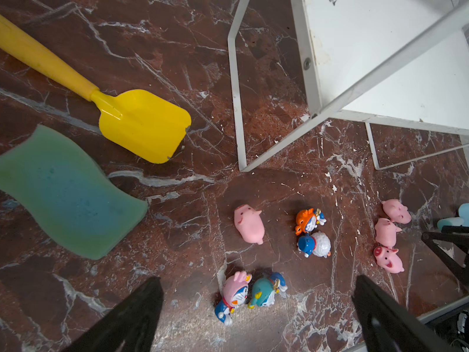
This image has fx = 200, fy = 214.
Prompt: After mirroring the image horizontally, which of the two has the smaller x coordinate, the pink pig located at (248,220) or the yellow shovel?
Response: The pink pig

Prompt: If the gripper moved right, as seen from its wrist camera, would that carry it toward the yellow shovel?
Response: No

